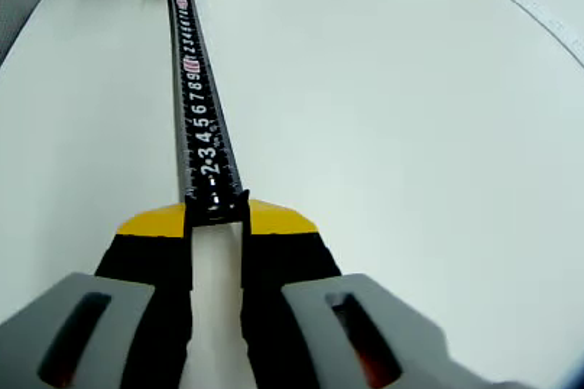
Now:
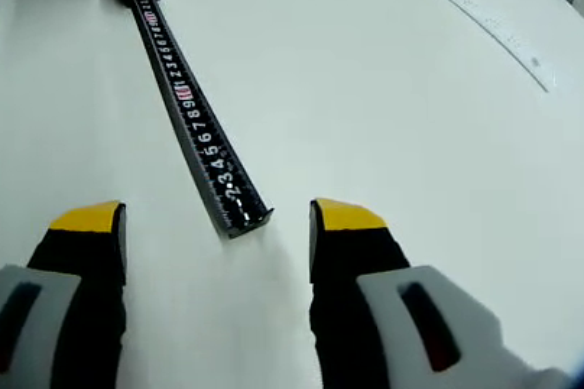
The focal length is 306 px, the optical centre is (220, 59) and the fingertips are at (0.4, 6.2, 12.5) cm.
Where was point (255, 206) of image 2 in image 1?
[231, 189]
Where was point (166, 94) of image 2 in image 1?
[175, 69]
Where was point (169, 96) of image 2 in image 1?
[177, 70]
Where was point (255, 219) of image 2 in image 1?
[225, 202]
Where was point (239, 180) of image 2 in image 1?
[222, 157]
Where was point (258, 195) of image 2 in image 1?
[237, 177]
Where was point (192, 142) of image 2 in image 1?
[185, 114]
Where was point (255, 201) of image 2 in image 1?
[232, 183]
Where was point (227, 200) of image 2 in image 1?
[200, 175]
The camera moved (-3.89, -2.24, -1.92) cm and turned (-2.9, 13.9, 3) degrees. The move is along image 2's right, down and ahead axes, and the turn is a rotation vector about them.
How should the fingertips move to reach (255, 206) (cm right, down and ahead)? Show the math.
Same point in image 1: (231, 189)
Lens distortion: large, but it mostly cancels out here
Without the rotation = (231, 189) rotated by (2.9, -13.9, -3) degrees = (163, 174)
Parallax in x = 163 - 255 = -92 px
Pixels from centre = 163 - 220 = -57 px
Depth = (focal length · move right - pixels from centre · move ahead) / parallax = (306 · (-3.89) - (-57) · (-1.92)) / (-92) = (-1190.34 - 109.44) / (-92) = -1299.78 / (-92) = 14.1 cm
Right of the camera ≈ 1.7 cm
Down from the camera ≈ 7.4 cm
Offset = (right, down, depth) - fingertips = (1.7, 7.4, 14.1) - (0.4, 6.2, 12.5) = (1.3, 1.2, 1.6) cm
Between the fingers? no
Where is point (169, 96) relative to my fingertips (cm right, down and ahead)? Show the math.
Same point in image 1: (177, 70)
Lens distortion: small
Without the rotation = (177, 70) rotated by (2.9, -13.9, -3) degrees = (97, 59)
Parallax in x = 97 - 169 = -72 px
Pixels from centre = 97 - 220 = -123 px
Depth = (focal length · move right - pixels from centre · move ahead) / parallax = (306 · (-3.89) - (-123) · (-1.92)) / (-72) = (-1190.34 - 236.16) / (-72) = -1426.5 / (-72) = 19.8 cm
Right of the camera = (x - centre x) · depth / focal length = (169 - 220) · 19.8 / 306 = -3.3 cm
Down from the camera = (y - centre y) · depth / focal length = (96 - 59) · 19.8 / 306 = 2.4 cm
Offset = (right, down, depth) - fingertips = (-3.3, 2.4, 19.8) - (0.4, 6.2, 12.5) = (-3.7, -3.8, 7.3) cm
Between the fingers? no
